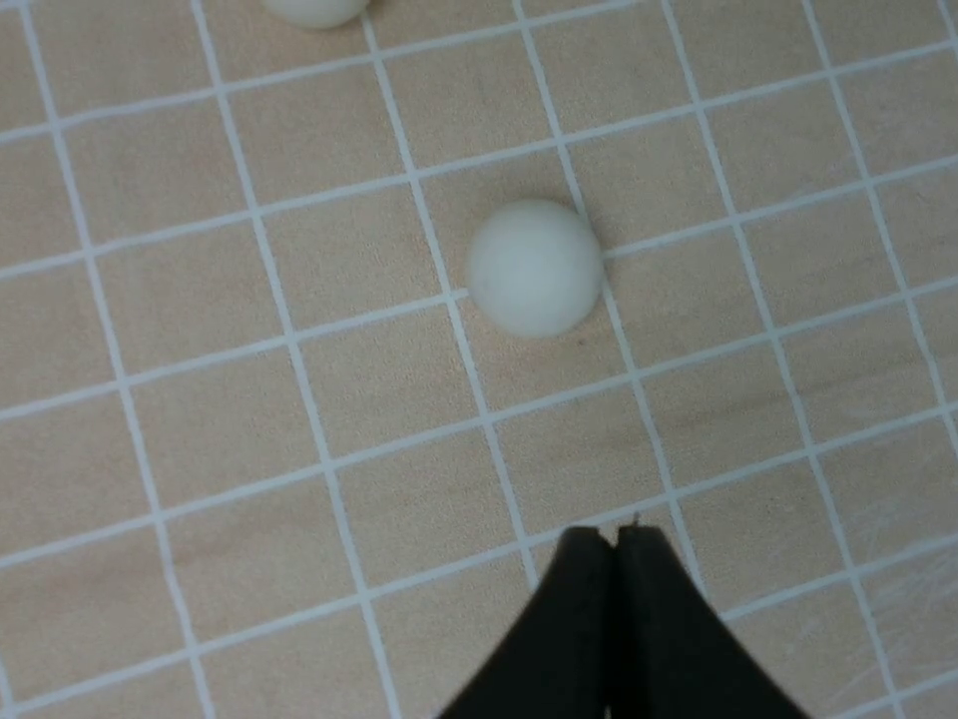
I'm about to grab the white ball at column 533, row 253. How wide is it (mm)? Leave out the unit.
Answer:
38
